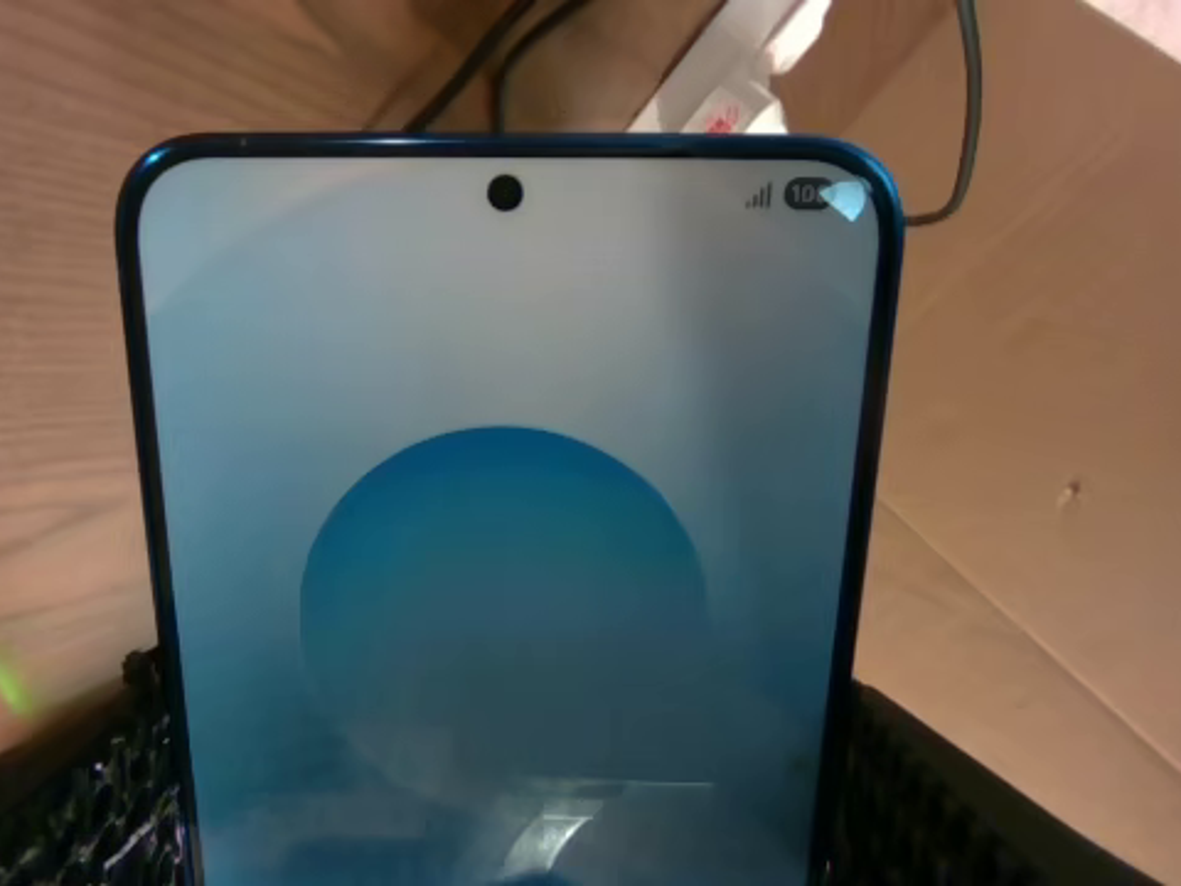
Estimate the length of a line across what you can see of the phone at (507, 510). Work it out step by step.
Real span ≈ 7.5 cm
Endpoints: (146, 510), (869, 510)
Span in pixels = 869 − 146 = 723 px
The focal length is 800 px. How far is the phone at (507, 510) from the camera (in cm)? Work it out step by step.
Distance from the camera = focal length × real span ÷ span in pixels = 800 × 7.5 ÷ 723 = 8.3 cm
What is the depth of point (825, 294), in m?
0.077
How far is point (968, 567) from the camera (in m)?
0.735
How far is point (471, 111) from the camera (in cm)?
27.9
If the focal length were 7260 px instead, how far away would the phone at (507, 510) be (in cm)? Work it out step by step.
Distance from the camera = focal length × real span ÷ span in pixels = 7260 × 7.5 ÷ 723 = 75.3 cm
